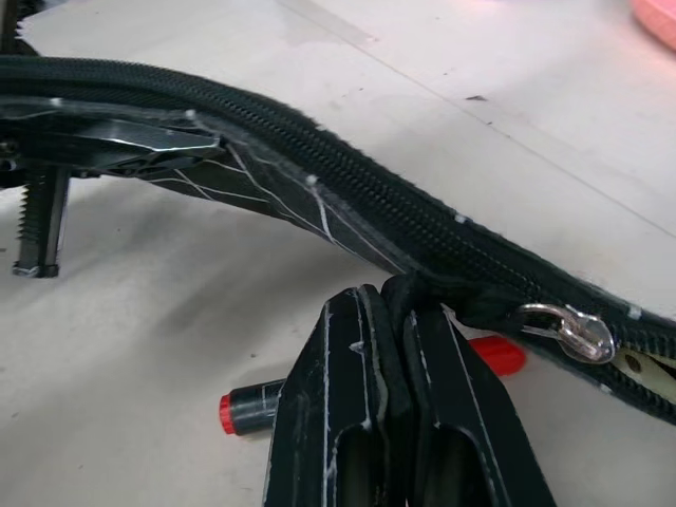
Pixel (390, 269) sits ten centimetres from the camera.
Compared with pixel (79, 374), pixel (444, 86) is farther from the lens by ten centimetres.
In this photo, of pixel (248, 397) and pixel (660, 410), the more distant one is pixel (248, 397).
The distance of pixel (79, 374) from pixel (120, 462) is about five centimetres.
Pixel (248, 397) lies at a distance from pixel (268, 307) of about five centimetres.
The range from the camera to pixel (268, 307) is twenty centimetres.
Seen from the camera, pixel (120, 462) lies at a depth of seventeen centimetres.
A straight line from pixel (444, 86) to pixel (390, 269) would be twenty-three centimetres long.
